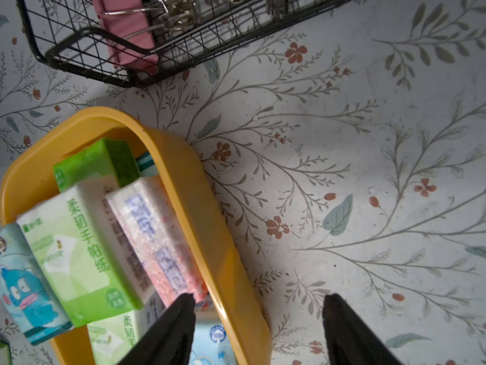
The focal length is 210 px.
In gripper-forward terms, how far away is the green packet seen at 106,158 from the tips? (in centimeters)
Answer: Along the gripper's pointing direction, the green packet seen at 106,158 lies ahead of the fingertips by 7.5 cm.
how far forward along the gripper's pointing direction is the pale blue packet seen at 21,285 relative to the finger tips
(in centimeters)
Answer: To be level with the pale blue packet seen at 21,285, the gripper must still advance 3.0 cm.
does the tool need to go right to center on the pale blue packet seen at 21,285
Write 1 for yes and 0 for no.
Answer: 0
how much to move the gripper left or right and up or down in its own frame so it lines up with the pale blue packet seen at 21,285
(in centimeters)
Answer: The sideways and vertical offset from the gripper's axis to the pale blue packet seen at 21,285 is 15.5 cm left and 2.7 cm down.
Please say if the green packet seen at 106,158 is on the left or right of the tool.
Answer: For alignment with the green packet seen at 106,158, the direction of travel is left.
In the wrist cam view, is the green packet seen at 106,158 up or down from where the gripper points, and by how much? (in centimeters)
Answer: In the gripper's frame, the green packet seen at 106,158 sits relative to its pointing line, up or down, at 3.7 cm up.
